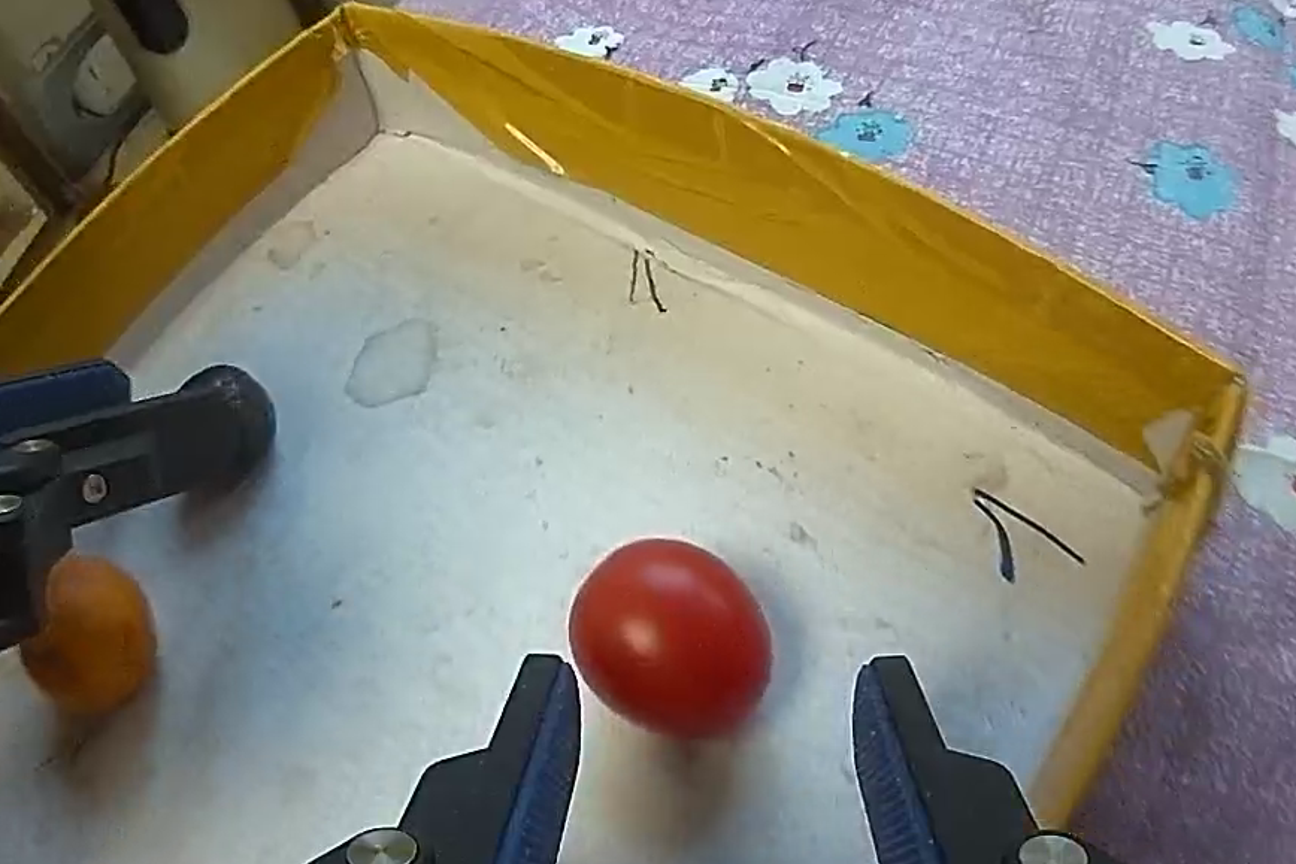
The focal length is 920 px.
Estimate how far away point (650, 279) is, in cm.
19.6
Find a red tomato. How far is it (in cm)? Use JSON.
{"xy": [666, 630], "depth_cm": 13.2}
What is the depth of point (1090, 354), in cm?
14.4
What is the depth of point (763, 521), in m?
0.166
